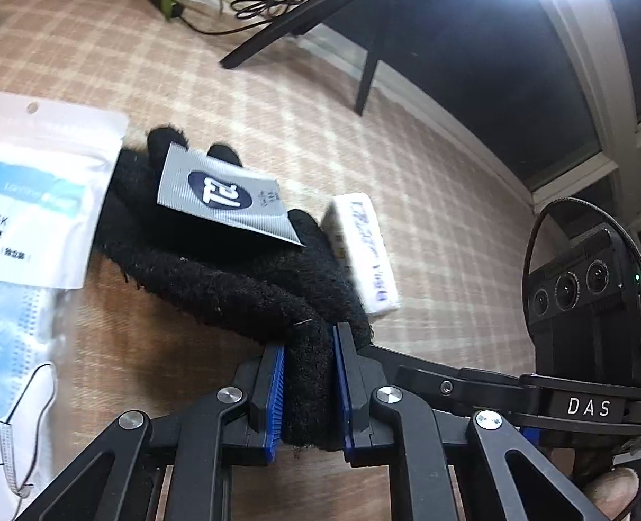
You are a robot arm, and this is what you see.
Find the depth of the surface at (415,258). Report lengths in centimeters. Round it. Approximately 31 centimeters
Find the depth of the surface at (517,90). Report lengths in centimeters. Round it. Approximately 49 centimeters
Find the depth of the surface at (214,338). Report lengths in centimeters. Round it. Approximately 16 centimeters
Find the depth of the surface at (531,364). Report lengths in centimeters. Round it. Approximately 42 centimeters
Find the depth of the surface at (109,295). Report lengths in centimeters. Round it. Approximately 13 centimeters
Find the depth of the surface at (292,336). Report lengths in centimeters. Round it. Approximately 11 centimeters
